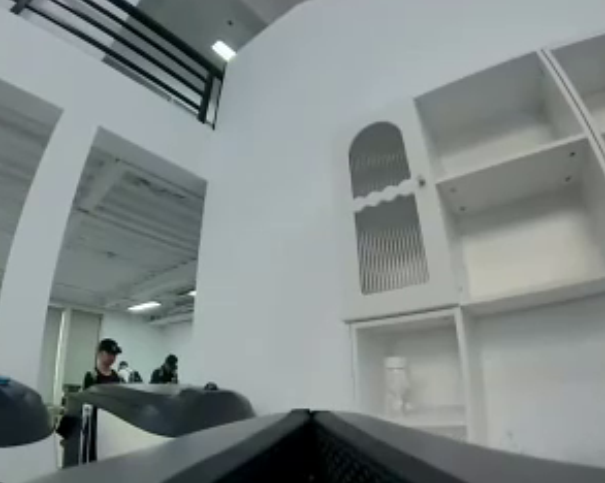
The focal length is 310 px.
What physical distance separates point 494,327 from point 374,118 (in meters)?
0.711

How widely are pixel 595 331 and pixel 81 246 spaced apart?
438.2 centimetres

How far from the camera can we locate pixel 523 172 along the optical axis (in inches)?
26.95

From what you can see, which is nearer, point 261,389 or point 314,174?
point 261,389

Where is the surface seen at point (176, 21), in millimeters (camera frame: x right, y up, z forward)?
(-1441, 2549, 3083)

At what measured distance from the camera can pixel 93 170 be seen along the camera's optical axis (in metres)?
2.096

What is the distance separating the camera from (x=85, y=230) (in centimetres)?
296.5

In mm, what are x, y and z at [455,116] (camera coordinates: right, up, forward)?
(486, 408, 912)

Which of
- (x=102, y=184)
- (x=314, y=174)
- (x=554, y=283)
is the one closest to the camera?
(x=554, y=283)

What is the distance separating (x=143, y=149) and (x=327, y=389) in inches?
63.80

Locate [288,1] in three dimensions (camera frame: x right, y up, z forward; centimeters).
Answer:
(-19.4, 309.9, 349.8)

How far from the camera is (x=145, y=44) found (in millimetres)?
2173

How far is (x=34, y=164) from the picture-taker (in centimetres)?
195.3

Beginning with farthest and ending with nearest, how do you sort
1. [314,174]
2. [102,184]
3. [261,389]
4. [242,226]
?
[102,184] > [242,226] > [314,174] > [261,389]

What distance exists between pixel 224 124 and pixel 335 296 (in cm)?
160.3

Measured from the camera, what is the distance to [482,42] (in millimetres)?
1023

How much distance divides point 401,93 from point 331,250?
2.339 feet

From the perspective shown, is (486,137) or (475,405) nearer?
(475,405)

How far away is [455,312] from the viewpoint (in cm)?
62.8

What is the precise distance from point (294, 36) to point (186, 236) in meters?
2.219

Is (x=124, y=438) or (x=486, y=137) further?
(x=486, y=137)

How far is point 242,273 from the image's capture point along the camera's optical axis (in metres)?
1.493

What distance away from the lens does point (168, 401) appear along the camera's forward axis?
0.773 meters
